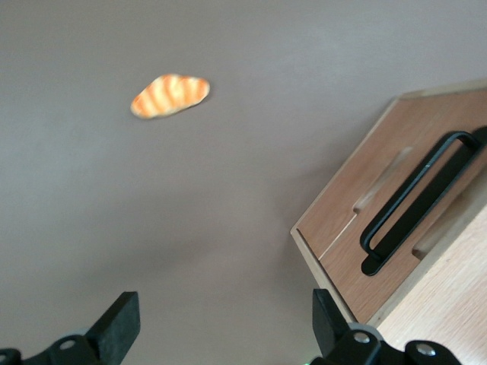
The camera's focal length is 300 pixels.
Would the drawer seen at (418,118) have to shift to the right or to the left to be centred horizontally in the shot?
Left.
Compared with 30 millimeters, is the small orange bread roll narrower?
No.
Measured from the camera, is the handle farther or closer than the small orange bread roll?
Closer.
